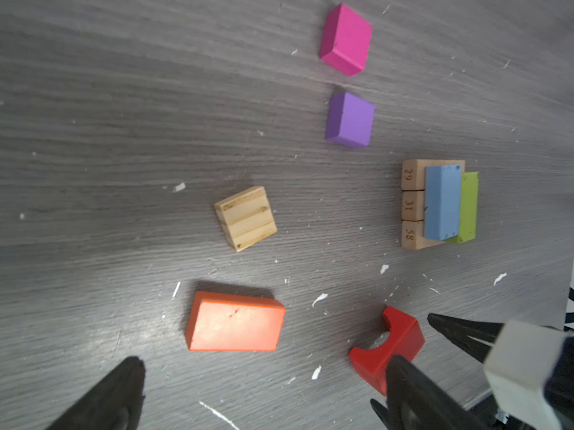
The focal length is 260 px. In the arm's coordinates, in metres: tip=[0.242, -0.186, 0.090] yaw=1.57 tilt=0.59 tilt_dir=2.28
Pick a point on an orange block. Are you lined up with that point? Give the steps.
Orange block: at (234, 323)
Spot straight below the gripper: (206, 305)
Error right in the picture: about 0.017 m
Error up in the picture: about -0.014 m
Picture right, in the arm's axes = (cos(yaw), sin(yaw)) = (cos(1.57), sin(1.57)) = (0.001, 1.000)
Picture up, in the arm's axes = (-sin(yaw), cos(yaw)) = (-1.000, 0.001)
Move = error right * picture right + error up * picture up = 0.017 * (0.001, 1.000) + (-0.014) * (-1.000, 0.001) = (0.014, 0.017) m
Target = tip + move = (0.242, -0.186) + (0.014, 0.017) = (0.256, -0.169) m
Distance to move = sqrt(0.014^2 + 0.017^2) = 0.022 m
Lined up (within 0.02 m)? 0.022 >= 0.02, so no
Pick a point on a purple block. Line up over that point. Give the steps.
Purple block: at (350, 119)
Spot straight below the gripper: (206, 305)
Error right in the picture: about 0.104 m
Error up in the picture: about 0.111 m
Picture right, in the arm's axes = (cos(yaw), sin(yaw)) = (cos(1.57), sin(1.57)) = (0.001, 1.000)
Picture up, in the arm's axes = (-sin(yaw), cos(yaw)) = (-1.000, 0.001)
Move = error right * picture right + error up * picture up = 0.104 * (0.001, 1.000) + 0.111 * (-1.000, 0.001) = (-0.111, 0.104) m
Target = tip + move = (0.242, -0.186) + (-0.111, 0.104) = (0.131, -0.082) m
Distance to move = sqrt((-0.111)^2 + 0.104^2) = 0.152 m
Lined up already (within 0.02 m)? 0.152 >= 0.02, so no
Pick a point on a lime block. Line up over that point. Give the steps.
Lime block: at (469, 207)
Spot straight below the gripper: (206, 305)
Error right in the picture: about 0.241 m
Error up in the picture: about 0.051 m
Picture right, in the arm's axes = (cos(yaw), sin(yaw)) = (cos(1.57), sin(1.57)) = (0.001, 1.000)
Picture up, in the arm's axes = (-sin(yaw), cos(yaw)) = (-1.000, 0.001)
Move = error right * picture right + error up * picture up = 0.241 * (0.001, 1.000) + 0.051 * (-1.000, 0.001) = (-0.051, 0.241) m
Target = tip + move = (0.242, -0.186) + (-0.051, 0.241) = (0.191, 0.055) m
Distance to move = sqrt((-0.051)^2 + 0.241^2) = 0.246 m
Lined up already (within 0.02 m)? 0.246 >= 0.02, so no
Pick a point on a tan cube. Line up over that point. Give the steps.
Tan cube: at (245, 217)
Spot straight below the gripper: (206, 305)
Error right in the picture: about 0.025 m
Error up in the picture: about 0.048 m
Picture right, in the arm's axes = (cos(yaw), sin(yaw)) = (cos(1.57), sin(1.57)) = (0.001, 1.000)
Picture up, in the arm's axes = (-sin(yaw), cos(yaw)) = (-1.000, 0.001)
Move = error right * picture right + error up * picture up = 0.025 * (0.001, 1.000) + 0.048 * (-1.000, 0.001) = (-0.048, 0.025) m
Target = tip + move = (0.242, -0.186) + (-0.048, 0.025) = (0.194, -0.161) m
Distance to move = sqrt((-0.048)^2 + 0.025^2) = 0.054 m
Lined up already (within 0.02 m)? 0.054 >= 0.02, so no
